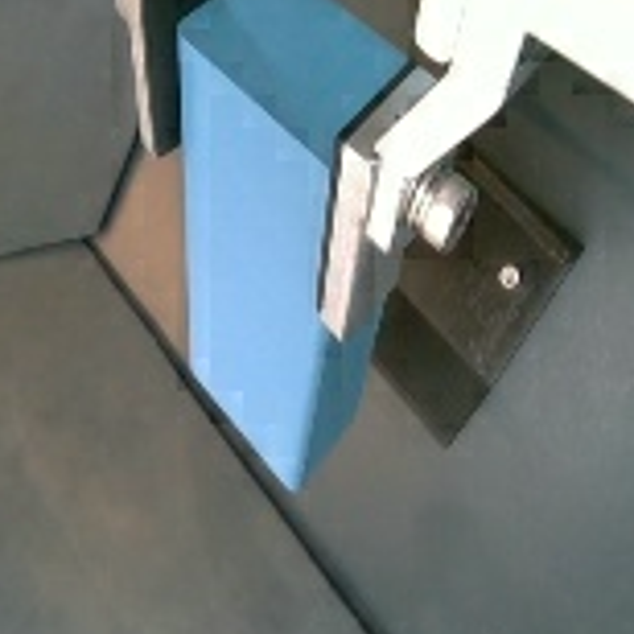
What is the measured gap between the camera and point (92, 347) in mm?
490

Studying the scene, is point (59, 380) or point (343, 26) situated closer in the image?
point (343, 26)

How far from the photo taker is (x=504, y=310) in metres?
0.383

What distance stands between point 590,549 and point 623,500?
0.028m

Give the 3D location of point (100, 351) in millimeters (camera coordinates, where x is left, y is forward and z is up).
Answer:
(170, 489, -21)

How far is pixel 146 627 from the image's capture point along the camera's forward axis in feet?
1.371

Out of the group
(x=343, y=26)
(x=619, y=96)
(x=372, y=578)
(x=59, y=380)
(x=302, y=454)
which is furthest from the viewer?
(x=59, y=380)

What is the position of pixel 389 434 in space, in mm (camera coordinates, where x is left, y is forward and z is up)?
(-45, 426, -57)

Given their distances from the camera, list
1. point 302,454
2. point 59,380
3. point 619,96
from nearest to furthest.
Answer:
point 302,454 → point 619,96 → point 59,380

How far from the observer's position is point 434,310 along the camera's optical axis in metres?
0.400

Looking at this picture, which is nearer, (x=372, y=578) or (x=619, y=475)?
(x=619, y=475)

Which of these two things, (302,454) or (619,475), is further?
(619,475)

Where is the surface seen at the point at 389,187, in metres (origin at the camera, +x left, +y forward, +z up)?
(-0.012, 0.109, 0.016)

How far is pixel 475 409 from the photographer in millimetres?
383

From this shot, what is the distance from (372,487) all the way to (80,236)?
0.931 feet

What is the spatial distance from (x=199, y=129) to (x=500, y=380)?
29.3cm

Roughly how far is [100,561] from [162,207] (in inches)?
8.06

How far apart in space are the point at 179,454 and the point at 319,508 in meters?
0.106

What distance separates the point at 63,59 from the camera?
0.459 m

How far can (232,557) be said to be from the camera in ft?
1.443

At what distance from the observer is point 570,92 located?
36.8 cm

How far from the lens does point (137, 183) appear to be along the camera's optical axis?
0.502 metres

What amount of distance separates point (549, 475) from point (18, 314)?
396mm
